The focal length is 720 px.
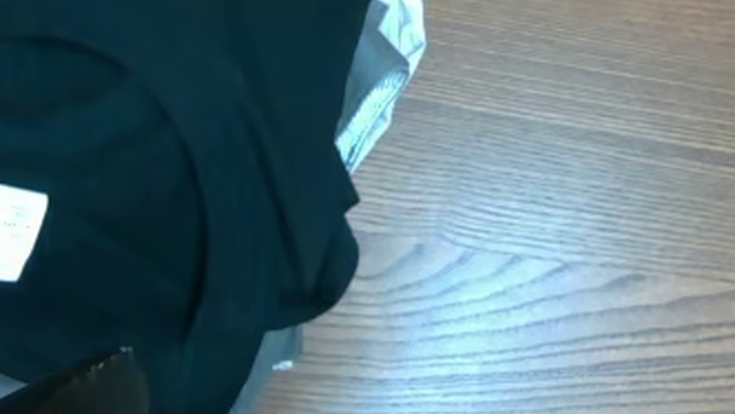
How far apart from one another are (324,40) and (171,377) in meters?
0.157

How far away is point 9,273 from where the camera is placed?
0.301m

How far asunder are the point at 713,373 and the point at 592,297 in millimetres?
95

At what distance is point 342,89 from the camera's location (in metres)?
0.322

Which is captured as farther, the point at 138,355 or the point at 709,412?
the point at 709,412

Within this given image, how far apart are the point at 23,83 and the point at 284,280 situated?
0.423 ft

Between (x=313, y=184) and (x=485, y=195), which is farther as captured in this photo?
(x=485, y=195)

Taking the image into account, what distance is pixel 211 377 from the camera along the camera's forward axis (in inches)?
13.01

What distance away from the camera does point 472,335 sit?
0.439 m

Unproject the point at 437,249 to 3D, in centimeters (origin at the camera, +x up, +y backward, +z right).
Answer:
(-2.5, -44.5, 4.4)

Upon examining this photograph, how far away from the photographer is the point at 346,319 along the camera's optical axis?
0.436 meters

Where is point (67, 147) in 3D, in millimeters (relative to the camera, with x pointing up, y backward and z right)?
(24, -304, -116)

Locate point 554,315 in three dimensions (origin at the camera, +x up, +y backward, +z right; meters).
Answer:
(-0.068, -0.444, 0.117)

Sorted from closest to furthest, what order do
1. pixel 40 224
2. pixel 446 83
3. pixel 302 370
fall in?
1. pixel 40 224
2. pixel 302 370
3. pixel 446 83

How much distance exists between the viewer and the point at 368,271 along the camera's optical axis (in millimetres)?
441

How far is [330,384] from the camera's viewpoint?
0.430 metres

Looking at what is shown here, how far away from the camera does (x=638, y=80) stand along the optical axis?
472 mm

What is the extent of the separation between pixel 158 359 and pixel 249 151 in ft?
0.305

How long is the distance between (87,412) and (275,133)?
0.227 m

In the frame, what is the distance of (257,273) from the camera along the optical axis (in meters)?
0.313

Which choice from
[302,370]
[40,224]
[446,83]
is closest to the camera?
[40,224]

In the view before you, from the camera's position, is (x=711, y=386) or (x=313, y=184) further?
(x=711, y=386)

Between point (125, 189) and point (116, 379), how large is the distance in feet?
0.729
